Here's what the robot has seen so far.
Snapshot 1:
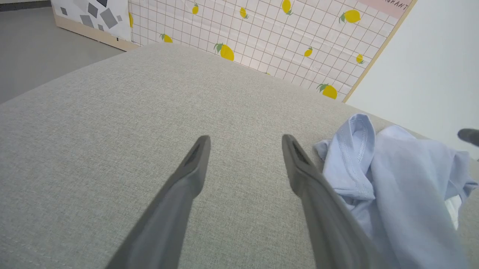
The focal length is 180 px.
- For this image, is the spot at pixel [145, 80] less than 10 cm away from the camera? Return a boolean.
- False
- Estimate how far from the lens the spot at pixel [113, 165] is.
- 18.4 cm.
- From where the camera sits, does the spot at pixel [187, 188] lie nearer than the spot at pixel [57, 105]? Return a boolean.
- True
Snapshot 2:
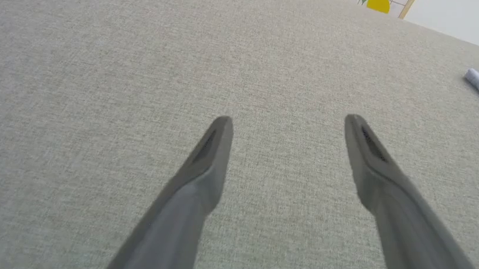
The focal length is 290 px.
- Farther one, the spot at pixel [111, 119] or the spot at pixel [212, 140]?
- The spot at pixel [111, 119].
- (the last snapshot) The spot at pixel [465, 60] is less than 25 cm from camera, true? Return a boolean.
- False
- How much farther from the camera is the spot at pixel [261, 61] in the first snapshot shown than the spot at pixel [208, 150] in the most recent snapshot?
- 85.6 cm.
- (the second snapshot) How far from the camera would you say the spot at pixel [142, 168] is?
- 16.7 cm.
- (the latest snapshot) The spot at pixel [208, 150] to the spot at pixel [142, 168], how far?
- 8.6 cm.
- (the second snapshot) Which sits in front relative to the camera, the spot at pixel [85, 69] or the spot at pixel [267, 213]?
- The spot at pixel [267, 213].
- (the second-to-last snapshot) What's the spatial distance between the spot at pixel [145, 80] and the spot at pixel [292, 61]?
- 78.7 cm.
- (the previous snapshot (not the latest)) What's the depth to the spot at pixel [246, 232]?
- 17.3 cm.
